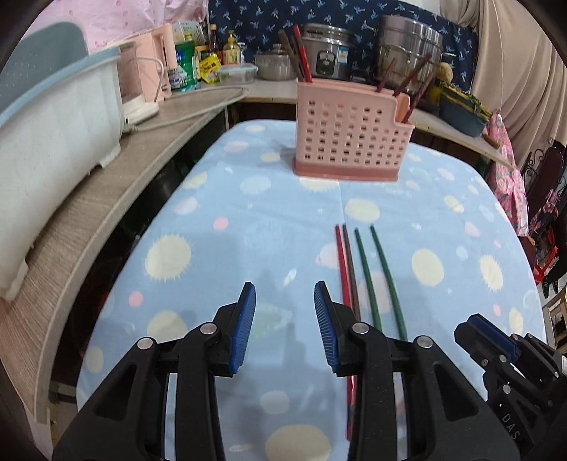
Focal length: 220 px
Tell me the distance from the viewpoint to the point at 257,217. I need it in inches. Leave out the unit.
10.9
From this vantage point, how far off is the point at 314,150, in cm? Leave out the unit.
30.6
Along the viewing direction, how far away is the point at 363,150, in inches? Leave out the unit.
11.7
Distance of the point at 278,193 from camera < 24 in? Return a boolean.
true
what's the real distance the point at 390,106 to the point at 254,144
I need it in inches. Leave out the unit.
10.5
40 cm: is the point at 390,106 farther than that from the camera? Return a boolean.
false
